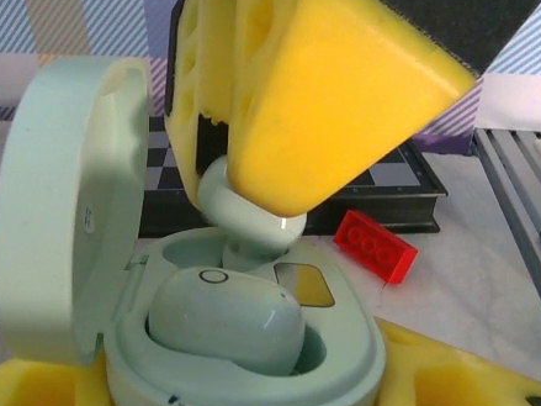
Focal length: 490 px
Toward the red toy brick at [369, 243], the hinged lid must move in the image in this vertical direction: down.
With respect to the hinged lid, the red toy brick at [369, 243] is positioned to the right in the frame.
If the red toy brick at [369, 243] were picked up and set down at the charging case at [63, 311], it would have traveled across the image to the left.
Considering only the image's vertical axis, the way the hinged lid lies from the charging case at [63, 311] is up.
